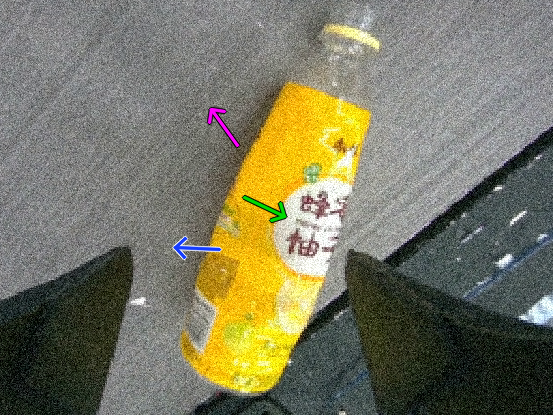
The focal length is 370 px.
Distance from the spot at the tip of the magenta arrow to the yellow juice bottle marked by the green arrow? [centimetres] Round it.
Approximately 8 cm.

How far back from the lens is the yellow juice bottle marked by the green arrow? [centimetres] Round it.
Approximately 19 cm.

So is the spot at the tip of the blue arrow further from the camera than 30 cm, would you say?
No.

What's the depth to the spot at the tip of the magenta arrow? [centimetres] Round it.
Approximately 22 cm.

